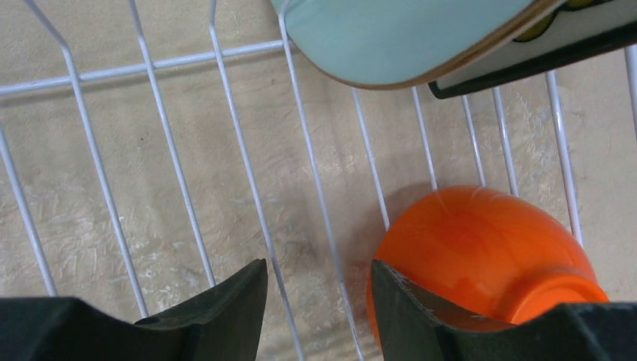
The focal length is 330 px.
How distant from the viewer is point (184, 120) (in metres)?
0.166

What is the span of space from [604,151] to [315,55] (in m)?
0.233

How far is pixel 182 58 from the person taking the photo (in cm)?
16.3

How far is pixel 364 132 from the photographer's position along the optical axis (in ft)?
0.612

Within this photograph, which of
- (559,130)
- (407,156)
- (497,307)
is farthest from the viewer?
(559,130)

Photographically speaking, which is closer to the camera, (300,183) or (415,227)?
(415,227)

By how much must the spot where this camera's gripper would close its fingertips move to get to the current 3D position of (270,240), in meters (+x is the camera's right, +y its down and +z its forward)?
(-0.027, -0.006, 0.033)

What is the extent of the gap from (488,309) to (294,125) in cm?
12.5

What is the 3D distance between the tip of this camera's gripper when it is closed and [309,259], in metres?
0.039

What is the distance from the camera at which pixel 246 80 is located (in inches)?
6.77

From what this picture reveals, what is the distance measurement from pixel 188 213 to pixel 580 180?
0.844 ft

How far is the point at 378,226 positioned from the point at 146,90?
5.67 inches

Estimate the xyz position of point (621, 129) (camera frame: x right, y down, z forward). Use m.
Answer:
(0.215, -0.040, 0.233)

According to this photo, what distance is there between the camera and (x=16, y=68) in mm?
149

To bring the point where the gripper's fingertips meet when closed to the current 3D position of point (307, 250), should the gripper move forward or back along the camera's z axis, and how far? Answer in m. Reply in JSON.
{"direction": "forward", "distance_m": 0.037}

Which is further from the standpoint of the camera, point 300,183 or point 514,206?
point 300,183

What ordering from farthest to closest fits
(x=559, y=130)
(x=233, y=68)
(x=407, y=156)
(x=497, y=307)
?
(x=559, y=130), (x=407, y=156), (x=233, y=68), (x=497, y=307)

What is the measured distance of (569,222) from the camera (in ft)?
0.741

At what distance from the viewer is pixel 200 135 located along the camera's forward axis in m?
0.168

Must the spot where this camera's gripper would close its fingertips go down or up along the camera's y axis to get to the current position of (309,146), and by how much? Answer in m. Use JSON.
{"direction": "up", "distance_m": 0.057}

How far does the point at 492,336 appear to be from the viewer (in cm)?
4.3

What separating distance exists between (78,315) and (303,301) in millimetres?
160

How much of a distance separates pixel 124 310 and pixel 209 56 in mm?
137

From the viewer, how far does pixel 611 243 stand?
235 mm

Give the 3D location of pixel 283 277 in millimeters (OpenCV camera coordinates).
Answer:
(-23, 52, 181)

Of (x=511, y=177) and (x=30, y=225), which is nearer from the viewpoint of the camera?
(x=30, y=225)

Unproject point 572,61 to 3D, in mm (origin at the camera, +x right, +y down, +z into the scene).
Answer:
(85, -42, 110)
